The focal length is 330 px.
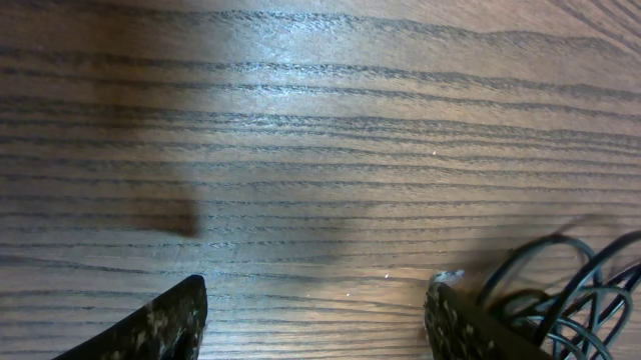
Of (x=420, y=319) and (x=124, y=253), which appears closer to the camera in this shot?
(x=124, y=253)

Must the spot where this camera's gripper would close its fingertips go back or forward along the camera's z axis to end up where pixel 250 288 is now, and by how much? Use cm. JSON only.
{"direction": "forward", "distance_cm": 2.9}

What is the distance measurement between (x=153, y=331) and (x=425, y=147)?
107 millimetres

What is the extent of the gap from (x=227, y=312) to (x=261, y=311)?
13mm

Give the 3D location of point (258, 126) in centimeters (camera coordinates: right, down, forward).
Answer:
(-2.0, -1.7, 10.3)

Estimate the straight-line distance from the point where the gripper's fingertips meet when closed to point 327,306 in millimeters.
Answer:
50

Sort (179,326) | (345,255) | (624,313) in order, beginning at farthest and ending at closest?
(624,313) → (345,255) → (179,326)

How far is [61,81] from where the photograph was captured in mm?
82

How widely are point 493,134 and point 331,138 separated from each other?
74 mm

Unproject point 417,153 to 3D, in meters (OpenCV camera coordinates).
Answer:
(0.038, -0.011, 0.128)

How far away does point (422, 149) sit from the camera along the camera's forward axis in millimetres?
128

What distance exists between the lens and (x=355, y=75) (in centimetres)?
10.8

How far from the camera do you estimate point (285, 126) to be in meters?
0.11

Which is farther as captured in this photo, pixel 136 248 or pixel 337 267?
pixel 337 267

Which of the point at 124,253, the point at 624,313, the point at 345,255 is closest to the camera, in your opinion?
the point at 124,253

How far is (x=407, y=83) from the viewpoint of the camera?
0.378 ft

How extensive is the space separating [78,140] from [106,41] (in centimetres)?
2.8

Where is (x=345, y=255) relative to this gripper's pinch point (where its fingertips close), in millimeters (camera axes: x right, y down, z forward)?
(11, -3, 39)

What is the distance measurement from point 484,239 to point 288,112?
0.12 meters

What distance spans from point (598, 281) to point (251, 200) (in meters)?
0.24

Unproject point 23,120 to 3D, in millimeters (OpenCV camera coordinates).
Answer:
(-76, -15, 82)

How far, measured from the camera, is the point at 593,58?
5.58 inches

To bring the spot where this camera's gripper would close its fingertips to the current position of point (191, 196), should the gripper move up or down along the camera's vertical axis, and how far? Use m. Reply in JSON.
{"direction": "up", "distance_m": 0.029}

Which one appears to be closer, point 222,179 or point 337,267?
point 222,179

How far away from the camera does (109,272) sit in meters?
0.10

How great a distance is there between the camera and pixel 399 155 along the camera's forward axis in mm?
125

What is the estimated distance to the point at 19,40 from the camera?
0.252 feet
